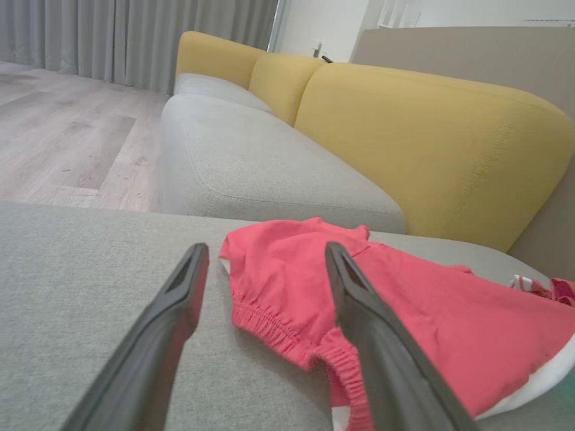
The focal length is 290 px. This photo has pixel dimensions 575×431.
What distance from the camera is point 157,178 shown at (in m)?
1.269

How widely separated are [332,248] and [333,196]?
1.919 feet

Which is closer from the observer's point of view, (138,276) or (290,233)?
(138,276)

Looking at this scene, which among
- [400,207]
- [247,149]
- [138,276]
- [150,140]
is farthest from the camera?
[150,140]

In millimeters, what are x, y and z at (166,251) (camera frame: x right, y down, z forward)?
(-119, 36, 279)

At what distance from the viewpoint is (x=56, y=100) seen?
1894 mm

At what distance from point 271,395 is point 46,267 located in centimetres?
20.1

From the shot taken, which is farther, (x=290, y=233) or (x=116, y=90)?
(x=116, y=90)

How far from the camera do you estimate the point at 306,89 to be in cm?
156.9

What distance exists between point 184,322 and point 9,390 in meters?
0.149

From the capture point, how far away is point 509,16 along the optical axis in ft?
4.034

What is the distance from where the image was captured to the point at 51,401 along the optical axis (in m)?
0.137

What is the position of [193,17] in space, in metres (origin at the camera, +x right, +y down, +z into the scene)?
(-0.955, -2.029, 2.957)

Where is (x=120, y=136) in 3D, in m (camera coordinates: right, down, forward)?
(-0.951, -0.455, 1.611)

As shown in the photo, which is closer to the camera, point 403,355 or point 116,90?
point 403,355

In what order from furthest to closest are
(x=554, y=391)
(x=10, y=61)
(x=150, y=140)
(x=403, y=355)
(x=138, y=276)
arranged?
(x=10, y=61), (x=150, y=140), (x=554, y=391), (x=138, y=276), (x=403, y=355)

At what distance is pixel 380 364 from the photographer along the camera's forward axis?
0.222 feet

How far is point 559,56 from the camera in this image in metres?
0.835

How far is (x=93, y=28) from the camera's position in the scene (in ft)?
8.880

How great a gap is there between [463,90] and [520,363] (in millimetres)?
751

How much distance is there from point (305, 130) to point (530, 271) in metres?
1.141

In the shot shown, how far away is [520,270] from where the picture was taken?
0.547 m

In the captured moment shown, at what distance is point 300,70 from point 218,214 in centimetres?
137.4
